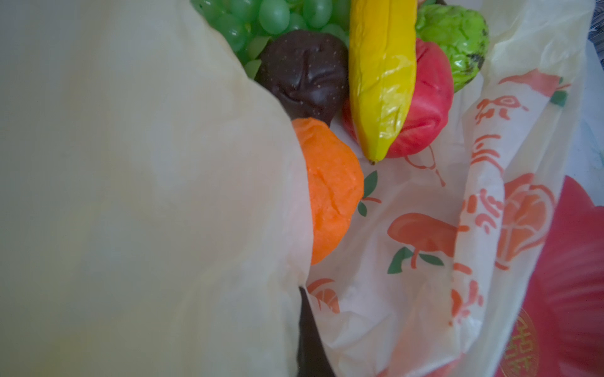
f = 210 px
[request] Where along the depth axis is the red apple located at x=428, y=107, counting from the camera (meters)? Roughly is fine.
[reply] about 0.12 metres
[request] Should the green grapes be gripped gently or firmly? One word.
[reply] Gently
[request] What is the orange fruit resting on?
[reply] A printed plastic bag
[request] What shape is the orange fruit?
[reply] It is roundish, with a slightly wrinkled surface.
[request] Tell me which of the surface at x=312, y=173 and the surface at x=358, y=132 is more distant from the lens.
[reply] the surface at x=358, y=132
